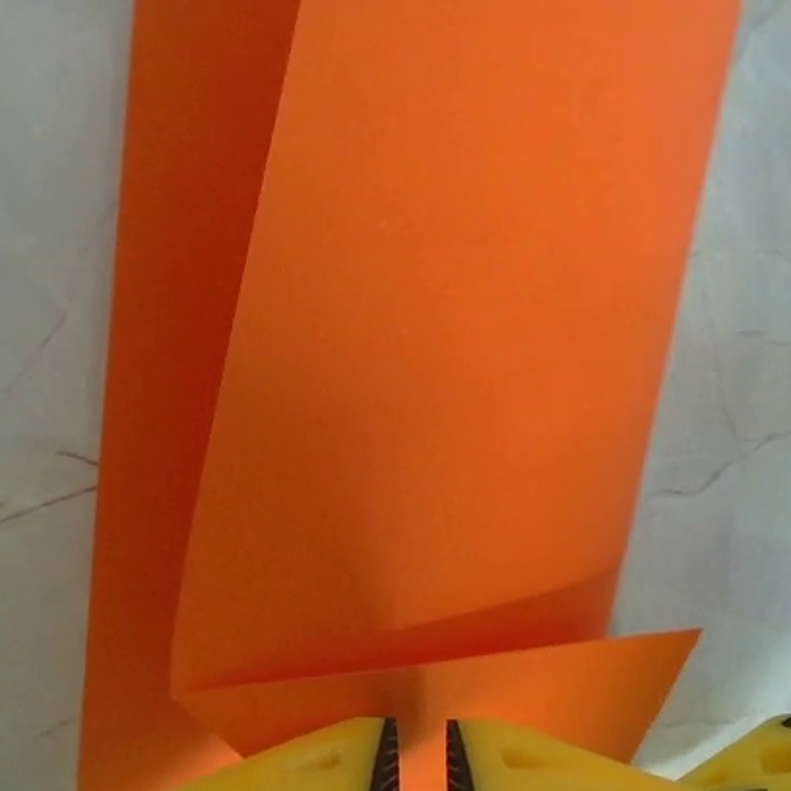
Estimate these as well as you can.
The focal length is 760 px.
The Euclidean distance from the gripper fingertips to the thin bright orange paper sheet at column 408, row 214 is 0.07 m.
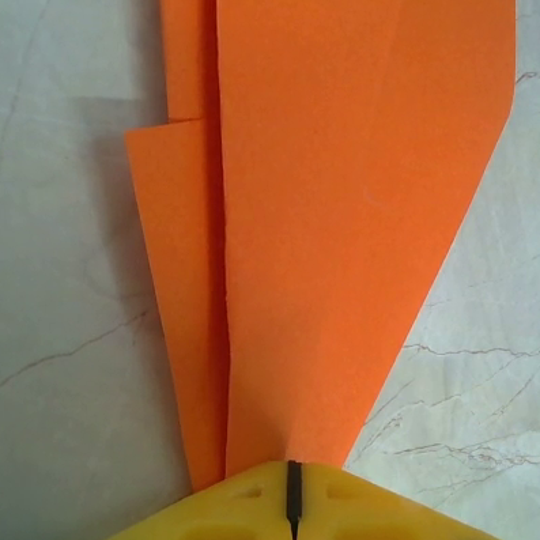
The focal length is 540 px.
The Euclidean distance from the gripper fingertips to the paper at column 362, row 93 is 0.07 m.
